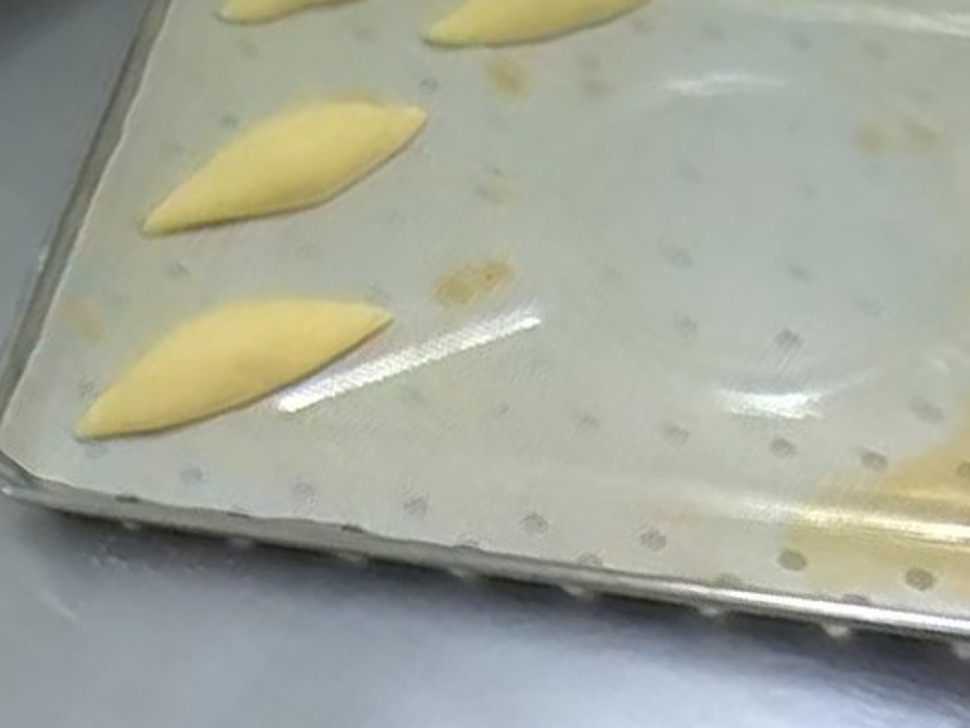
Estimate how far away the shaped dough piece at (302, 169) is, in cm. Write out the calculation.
Endpoints: (158, 202), (422, 126)
True size ~ 12.0 cm
Size in the image = sqrt((422 - 158)**2 + (202 - 126)**2) = 275 px
Focal length ~ 1290 px
Depth = focal length * true size / size in the image = 1290 * 12.0 / 275 = 56.3 cm
